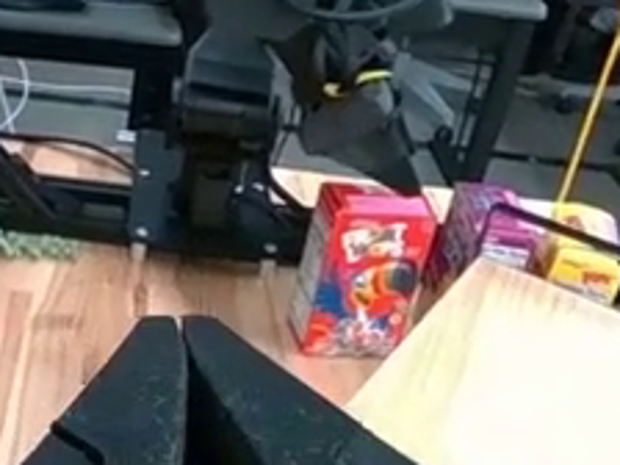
- From where the camera is, is point (x=208, y=101) the more distant one compared to point (x=184, y=452)?
- yes
- From where the camera is, is point (x=618, y=112) the more distant one compared to point (x=172, y=380)?
- yes
- From where the camera is, is point (x=582, y=45) the more distant one compared to point (x=220, y=131)?
- yes
- Find the real distance, not the image one, between point (x=208, y=101) and point (x=435, y=23).
- 18.9 cm
- Depth of point (x=435, y=23) from the viewer?
- 57.1 cm
- Point (x=172, y=380) is how far from point (x=220, y=131)?
- 62.6 cm
- Estimate the real-world distance between point (x=582, y=45) and point (x=618, y=112).
- 86.9 cm
